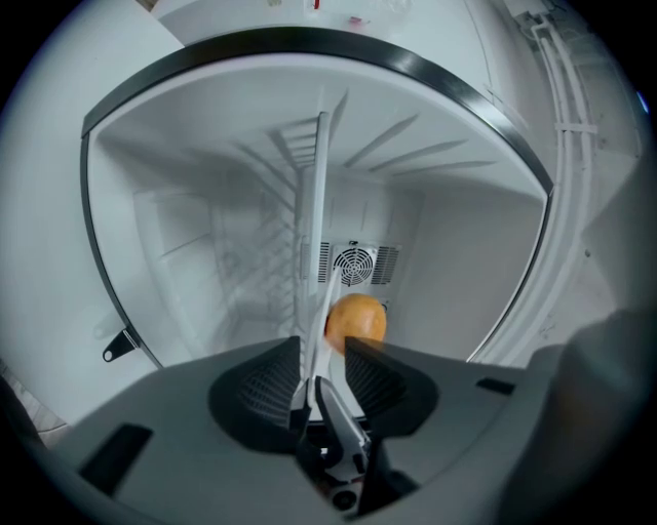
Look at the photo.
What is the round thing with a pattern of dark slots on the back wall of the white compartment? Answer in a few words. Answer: a fan grille
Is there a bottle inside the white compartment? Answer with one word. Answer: No
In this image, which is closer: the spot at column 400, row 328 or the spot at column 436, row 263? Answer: the spot at column 436, row 263
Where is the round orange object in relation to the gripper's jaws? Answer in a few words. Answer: just beyond the jaw tips
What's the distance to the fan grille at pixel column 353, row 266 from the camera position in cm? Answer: 30.4 cm
